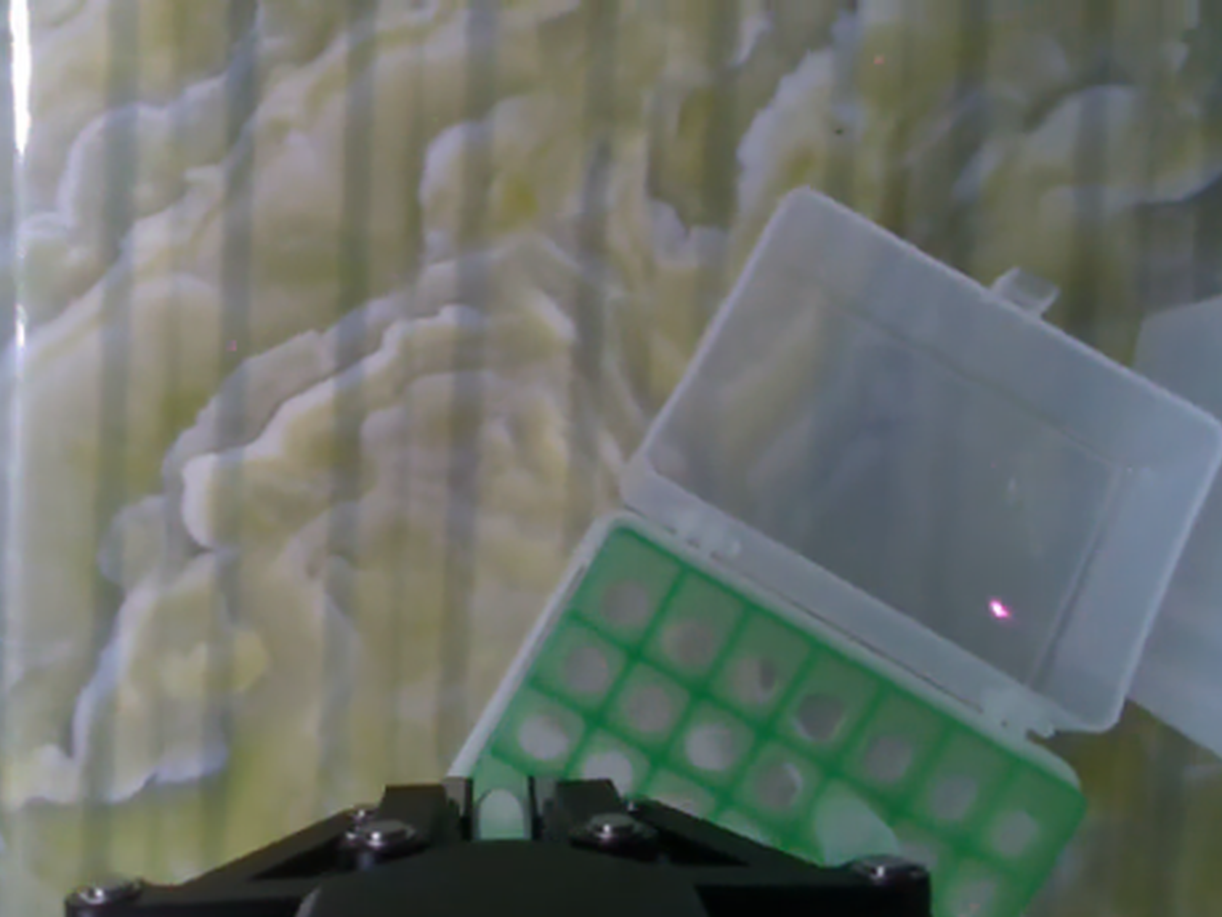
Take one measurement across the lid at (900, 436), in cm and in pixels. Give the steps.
Real size ≈ 15.2 cm
Edge pixels: (709, 328), (1164, 587)
Apparent size = √((1164 - 709)² + (587 - 328)²) = 524 px
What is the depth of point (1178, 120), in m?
0.38
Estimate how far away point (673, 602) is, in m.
0.27
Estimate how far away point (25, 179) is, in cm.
40.1
